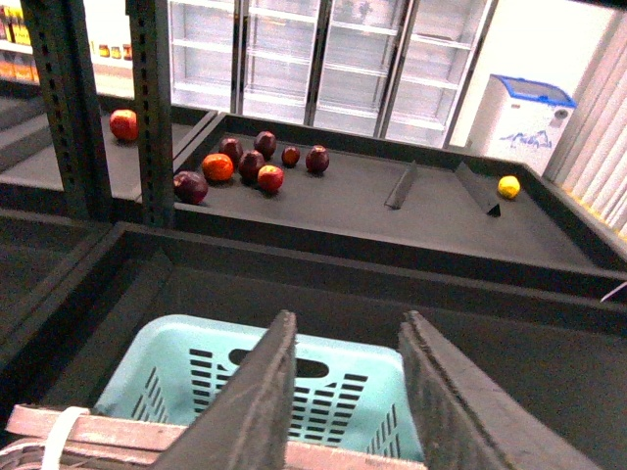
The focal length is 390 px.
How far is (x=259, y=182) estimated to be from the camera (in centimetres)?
108.9

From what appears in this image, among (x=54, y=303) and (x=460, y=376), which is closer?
(x=460, y=376)

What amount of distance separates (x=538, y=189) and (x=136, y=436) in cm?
142.2

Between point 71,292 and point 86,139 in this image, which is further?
point 86,139

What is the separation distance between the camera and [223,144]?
1.171 meters

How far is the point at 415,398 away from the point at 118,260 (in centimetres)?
71.7

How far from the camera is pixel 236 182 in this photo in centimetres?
112.8

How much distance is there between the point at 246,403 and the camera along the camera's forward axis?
6.5 cm

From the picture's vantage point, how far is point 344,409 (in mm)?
447

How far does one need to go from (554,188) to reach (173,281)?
1.210 meters

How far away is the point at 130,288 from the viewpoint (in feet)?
2.142

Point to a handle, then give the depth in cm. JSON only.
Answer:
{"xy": [127, 435], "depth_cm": 19.0}

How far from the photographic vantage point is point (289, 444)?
0.654 feet

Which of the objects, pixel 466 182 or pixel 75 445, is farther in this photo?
pixel 466 182

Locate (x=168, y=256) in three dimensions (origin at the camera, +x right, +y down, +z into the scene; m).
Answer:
(-0.278, 0.031, 0.750)

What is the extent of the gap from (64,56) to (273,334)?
71.4 cm

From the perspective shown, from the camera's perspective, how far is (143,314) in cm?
63.2

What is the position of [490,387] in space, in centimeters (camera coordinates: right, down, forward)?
(3.2, 2.7, 7.0)
